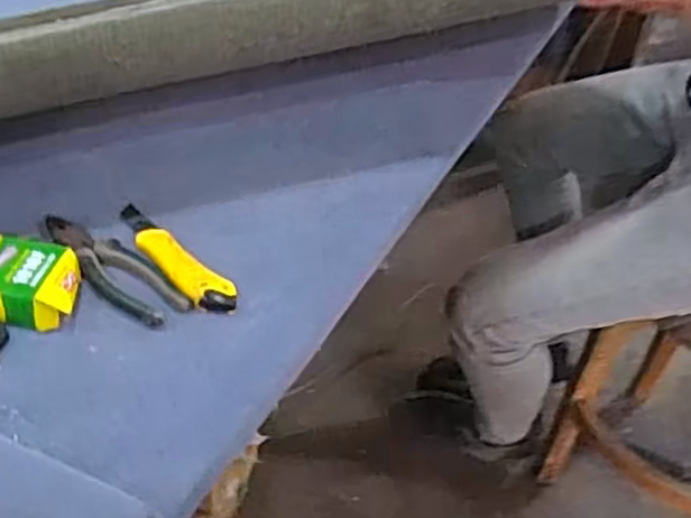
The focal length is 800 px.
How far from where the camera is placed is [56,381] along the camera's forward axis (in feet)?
2.08

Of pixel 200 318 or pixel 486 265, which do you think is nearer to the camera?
pixel 200 318

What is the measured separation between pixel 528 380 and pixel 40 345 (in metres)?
0.76

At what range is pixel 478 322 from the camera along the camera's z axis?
3.517 feet

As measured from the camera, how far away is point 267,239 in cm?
77.0

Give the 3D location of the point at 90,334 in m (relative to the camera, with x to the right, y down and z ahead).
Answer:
(-0.221, 0.064, 0.671)

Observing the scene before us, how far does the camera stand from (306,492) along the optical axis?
1348 millimetres

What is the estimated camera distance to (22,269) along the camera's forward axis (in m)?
0.69

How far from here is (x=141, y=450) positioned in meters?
0.58

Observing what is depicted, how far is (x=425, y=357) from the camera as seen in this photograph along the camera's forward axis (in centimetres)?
170.5

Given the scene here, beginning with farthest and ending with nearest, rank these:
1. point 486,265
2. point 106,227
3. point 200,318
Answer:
1. point 486,265
2. point 106,227
3. point 200,318

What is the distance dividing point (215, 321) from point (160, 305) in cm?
5.1

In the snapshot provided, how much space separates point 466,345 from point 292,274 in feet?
1.37

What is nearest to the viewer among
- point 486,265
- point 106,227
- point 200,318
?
point 200,318

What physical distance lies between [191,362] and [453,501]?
87.5 centimetres

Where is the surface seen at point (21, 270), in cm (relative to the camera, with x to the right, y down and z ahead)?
(-28.7, 0.8, 68.4)

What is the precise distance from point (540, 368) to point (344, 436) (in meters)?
0.36

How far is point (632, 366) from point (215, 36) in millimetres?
1116

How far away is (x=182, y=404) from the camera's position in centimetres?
62.7

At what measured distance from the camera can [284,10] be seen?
78.4 cm

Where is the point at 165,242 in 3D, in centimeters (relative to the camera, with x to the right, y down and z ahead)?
(-17.2, -1.6, 76.0)

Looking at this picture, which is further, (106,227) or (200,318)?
(106,227)
